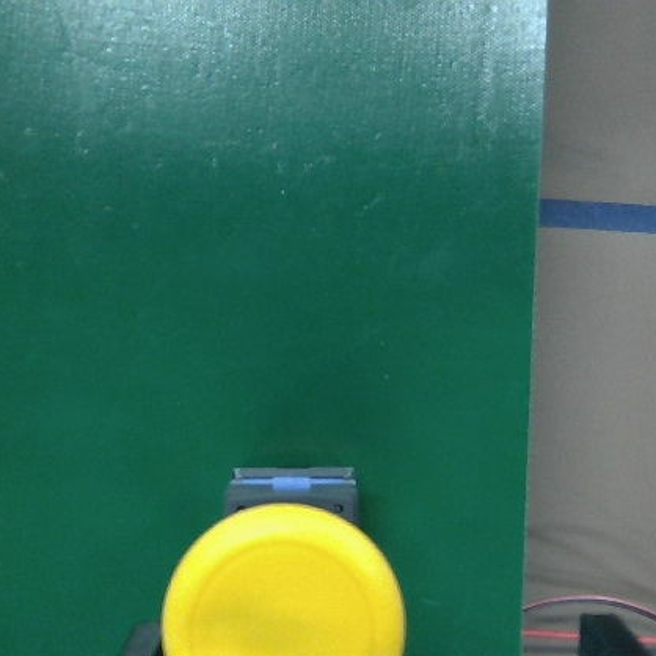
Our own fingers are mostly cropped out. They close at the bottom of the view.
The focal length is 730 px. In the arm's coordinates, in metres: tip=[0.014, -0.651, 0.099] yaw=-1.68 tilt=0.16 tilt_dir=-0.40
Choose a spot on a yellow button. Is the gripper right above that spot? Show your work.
Yellow button: at (286, 619)
Going straight down, the gripper lands at: (372, 639)
Gap right in the image ~ -0.019 m
Gap up in the image ~ 0.015 m
Image right, in the arm's axes = (cos(yaw), sin(yaw)) = (cos(-1.68), sin(-1.68)) = (-0.109, -0.994)
Image up, in the arm's axes = (-sin(yaw), cos(yaw)) = (0.994, -0.109)
Move = gap right * image right + gap up * image up = -0.019 * (-0.109, -0.994) + 0.015 * (0.994, -0.109) = (0.017, 0.017) m
Target = tip + move = (0.014, -0.651) + (0.017, 0.017) = (0.031, -0.634) m
Distance to move = sqrt(0.017**2 + 0.017**2) = 0.024 m
Lined up (within 0.02 m)? 0.024 >= 0.02, so no
